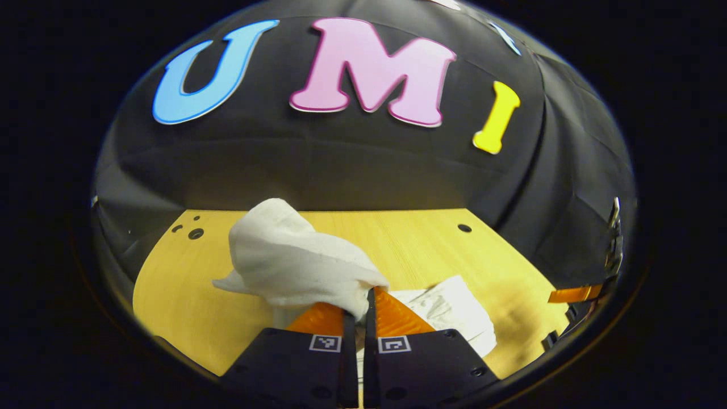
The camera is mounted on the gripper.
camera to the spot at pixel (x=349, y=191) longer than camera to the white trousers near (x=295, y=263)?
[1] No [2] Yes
[2] Yes

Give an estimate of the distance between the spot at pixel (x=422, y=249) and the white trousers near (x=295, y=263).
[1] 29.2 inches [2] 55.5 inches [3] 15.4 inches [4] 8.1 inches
[3] 15.4 inches

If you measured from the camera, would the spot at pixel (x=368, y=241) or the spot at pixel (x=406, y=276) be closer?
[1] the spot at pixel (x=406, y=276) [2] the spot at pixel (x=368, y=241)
[1] the spot at pixel (x=406, y=276)

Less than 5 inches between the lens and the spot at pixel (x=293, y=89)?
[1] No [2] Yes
[1] No

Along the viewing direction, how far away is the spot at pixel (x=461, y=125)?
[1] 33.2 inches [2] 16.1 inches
[2] 16.1 inches

